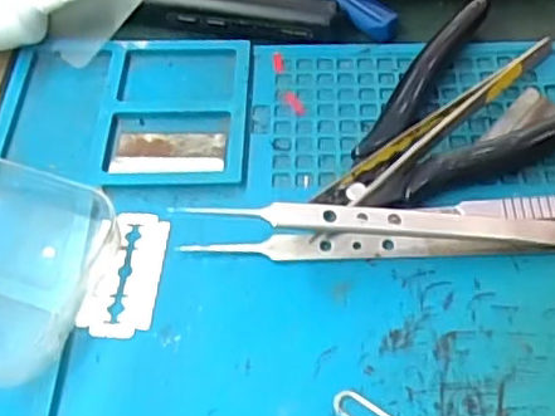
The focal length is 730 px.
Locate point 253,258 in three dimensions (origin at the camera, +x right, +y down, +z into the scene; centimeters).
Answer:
(-0.7, 1.6, 23.6)

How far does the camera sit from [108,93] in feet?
0.911

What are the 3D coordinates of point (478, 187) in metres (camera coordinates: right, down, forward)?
(0.069, -0.007, 0.246)

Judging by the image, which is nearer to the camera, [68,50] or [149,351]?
[149,351]

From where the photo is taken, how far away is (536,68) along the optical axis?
0.902 feet

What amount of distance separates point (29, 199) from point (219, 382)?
0.089 metres

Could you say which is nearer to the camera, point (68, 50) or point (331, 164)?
point (331, 164)

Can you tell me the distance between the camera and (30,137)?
27.1cm

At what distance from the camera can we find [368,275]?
0.232 metres

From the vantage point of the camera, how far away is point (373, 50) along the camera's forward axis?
0.285m

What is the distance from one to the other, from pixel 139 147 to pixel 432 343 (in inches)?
4.88

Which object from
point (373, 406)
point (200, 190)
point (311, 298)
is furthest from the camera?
point (200, 190)

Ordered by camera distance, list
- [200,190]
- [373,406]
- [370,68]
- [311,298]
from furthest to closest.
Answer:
1. [370,68]
2. [200,190]
3. [311,298]
4. [373,406]

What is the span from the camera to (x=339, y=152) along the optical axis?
0.259 meters

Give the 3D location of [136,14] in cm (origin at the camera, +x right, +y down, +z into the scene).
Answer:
(-5.6, -7.8, 29.4)

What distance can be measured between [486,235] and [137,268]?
110 mm

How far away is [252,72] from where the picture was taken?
28.2 centimetres

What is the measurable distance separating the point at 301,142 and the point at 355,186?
0.105ft

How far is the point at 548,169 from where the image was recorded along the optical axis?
25.0 centimetres

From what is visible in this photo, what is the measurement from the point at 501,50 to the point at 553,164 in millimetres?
56

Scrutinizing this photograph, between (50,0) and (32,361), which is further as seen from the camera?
(50,0)

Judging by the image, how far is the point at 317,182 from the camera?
0.253 m
